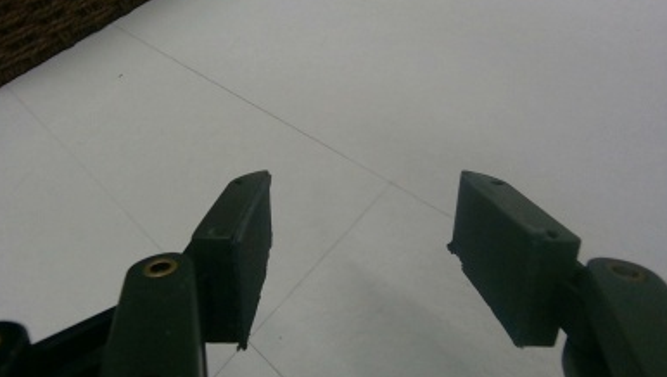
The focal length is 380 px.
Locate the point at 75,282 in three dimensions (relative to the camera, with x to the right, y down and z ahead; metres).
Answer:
(-0.117, 0.043, 0.169)

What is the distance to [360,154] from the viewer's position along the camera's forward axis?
0.191 m

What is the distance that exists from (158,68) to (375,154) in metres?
0.175

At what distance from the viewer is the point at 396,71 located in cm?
22.5

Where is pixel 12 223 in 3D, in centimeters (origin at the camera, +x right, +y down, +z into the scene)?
(-16.9, 1.9, 19.5)

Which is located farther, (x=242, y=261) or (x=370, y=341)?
(x=370, y=341)

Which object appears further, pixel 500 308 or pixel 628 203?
pixel 628 203

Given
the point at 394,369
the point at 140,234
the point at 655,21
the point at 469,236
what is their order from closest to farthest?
the point at 469,236 < the point at 394,369 < the point at 140,234 < the point at 655,21

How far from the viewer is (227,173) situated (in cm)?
19.5

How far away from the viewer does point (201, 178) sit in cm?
19.6

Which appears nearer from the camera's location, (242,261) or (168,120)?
(242,261)

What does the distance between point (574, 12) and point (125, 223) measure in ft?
0.953

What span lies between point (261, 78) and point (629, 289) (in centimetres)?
21.8

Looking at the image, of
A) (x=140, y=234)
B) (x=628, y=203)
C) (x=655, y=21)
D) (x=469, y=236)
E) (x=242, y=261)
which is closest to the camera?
(x=242, y=261)

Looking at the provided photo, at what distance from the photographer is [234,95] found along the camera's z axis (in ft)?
0.760

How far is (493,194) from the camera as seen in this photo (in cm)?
8.7

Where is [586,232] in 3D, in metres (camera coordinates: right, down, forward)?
(0.101, 0.018, 0.151)

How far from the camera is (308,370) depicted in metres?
0.134

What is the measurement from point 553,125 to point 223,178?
0.550 feet

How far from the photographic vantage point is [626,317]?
0.056 m

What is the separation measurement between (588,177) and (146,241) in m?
0.204

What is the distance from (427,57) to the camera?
228 mm

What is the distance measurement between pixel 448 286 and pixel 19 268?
197 mm
